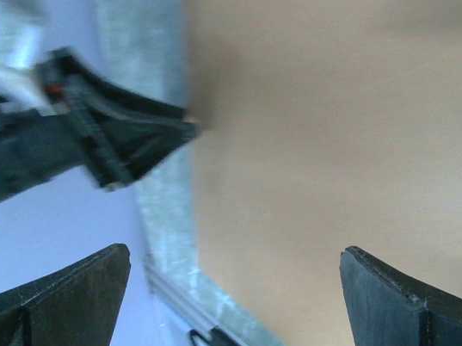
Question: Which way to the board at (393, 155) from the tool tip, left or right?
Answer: Right!

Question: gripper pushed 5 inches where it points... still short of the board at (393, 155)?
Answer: no

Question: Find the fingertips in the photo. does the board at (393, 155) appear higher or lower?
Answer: Higher

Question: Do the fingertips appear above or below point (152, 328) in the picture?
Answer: Above

